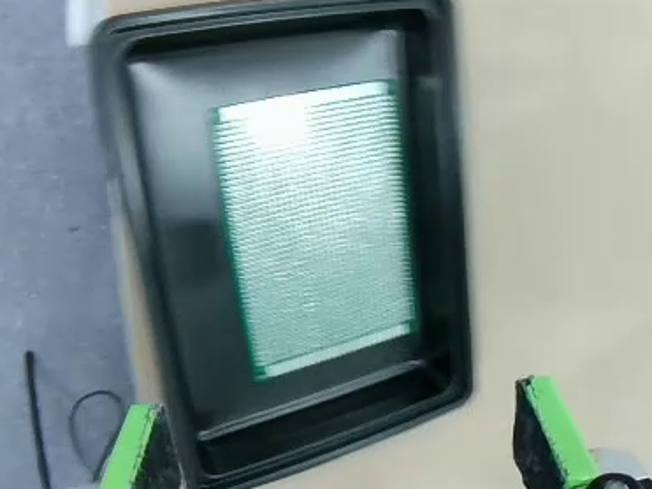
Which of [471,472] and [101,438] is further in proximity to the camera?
[101,438]

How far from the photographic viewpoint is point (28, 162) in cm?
102.8

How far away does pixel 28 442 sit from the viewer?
1142mm

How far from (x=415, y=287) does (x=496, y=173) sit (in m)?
0.069

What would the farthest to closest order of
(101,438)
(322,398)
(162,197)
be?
(101,438)
(322,398)
(162,197)

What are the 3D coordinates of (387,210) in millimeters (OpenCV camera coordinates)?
(27, -15, 280)

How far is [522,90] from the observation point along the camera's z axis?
294 mm

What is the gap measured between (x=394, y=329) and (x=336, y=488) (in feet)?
0.293

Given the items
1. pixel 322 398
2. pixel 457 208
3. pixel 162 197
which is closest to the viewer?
pixel 162 197

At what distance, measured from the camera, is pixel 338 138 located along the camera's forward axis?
263 mm

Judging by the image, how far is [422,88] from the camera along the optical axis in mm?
256

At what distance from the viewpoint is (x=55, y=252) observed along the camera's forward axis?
1.084 m

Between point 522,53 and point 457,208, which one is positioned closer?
point 457,208

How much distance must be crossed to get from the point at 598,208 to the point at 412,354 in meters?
0.137

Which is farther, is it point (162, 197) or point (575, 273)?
point (575, 273)

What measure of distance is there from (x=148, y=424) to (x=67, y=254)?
41.63 inches

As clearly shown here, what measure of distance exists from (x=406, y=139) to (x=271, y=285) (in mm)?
86

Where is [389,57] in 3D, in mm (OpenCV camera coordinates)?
(26, -79, 261)

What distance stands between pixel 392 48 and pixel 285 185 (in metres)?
0.074

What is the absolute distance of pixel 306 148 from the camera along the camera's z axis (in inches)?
10.20

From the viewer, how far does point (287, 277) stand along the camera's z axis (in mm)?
269

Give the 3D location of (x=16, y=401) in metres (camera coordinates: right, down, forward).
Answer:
(-0.603, 0.310, 1.113)

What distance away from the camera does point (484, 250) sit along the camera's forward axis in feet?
1.011
